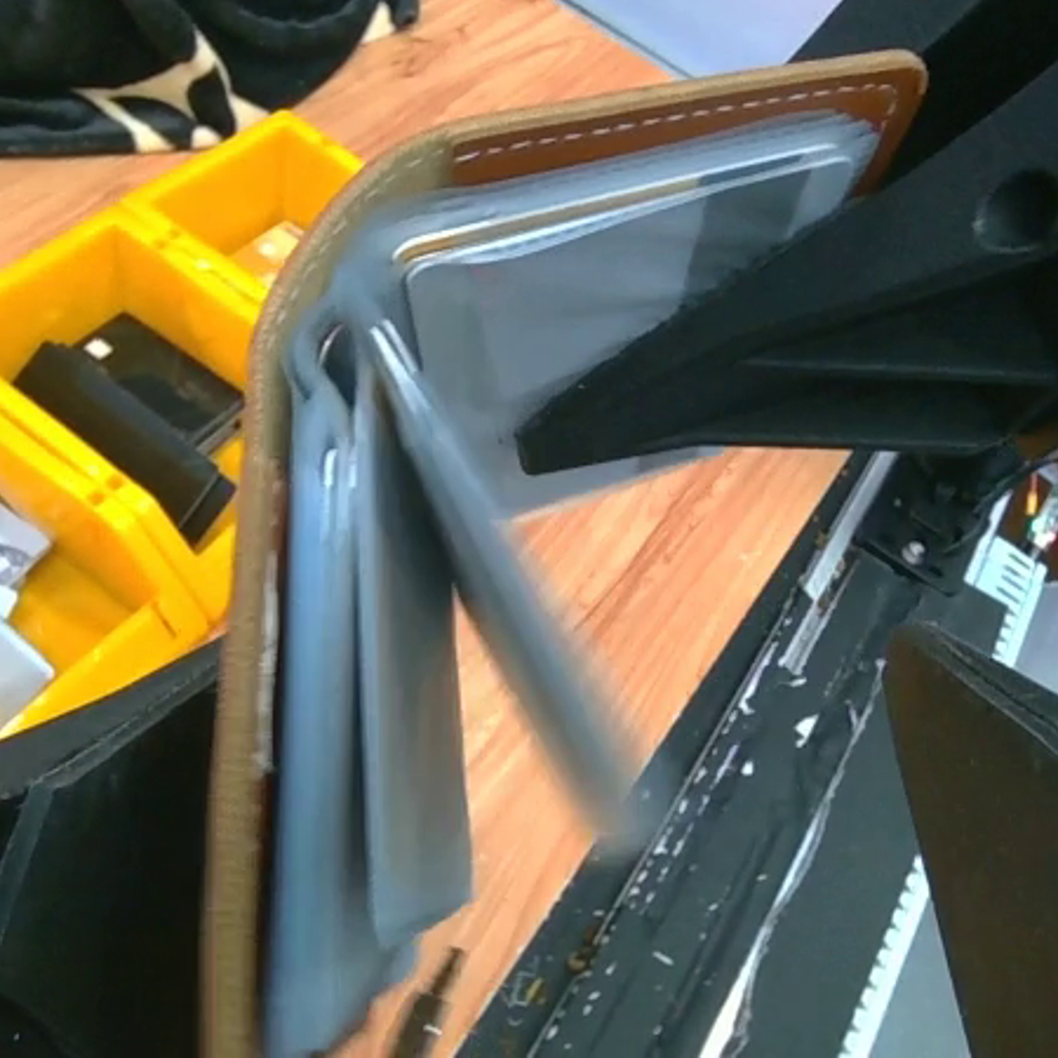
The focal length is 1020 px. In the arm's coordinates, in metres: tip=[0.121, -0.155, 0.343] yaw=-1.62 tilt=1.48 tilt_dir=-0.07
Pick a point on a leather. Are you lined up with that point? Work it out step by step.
Leather: at (501, 146)
Spot straight below the gripper: (391, 993)
Offset right in the picture ≈ -0.025 m, ignoring height (the point only appears right of the landing spot because of the viewpoint)
Offset up in the picture ≈ 0.021 m
Picture right, in the arm's axes = (cos(yaw), sin(yaw)) = (cos(-1.62), sin(-1.62)) = (-0.049, -0.999)
Picture up, in the arm's axes = (-sin(yaw), cos(yaw)) = (0.999, -0.049)
Move = offset right · picture right + offset up · picture up = -0.025 · (-0.049, -0.999) + 0.021 · (0.999, -0.049) = (0.022, 0.024) m
New position = tip + move = (0.121, -0.155) + (0.022, 0.024) = (0.143, -0.131) m
Length of the move = √(0.022² + 0.024²) = 0.033 m
Lined up (within 0.02 m)? 0.033 ≥ 0.02, so no
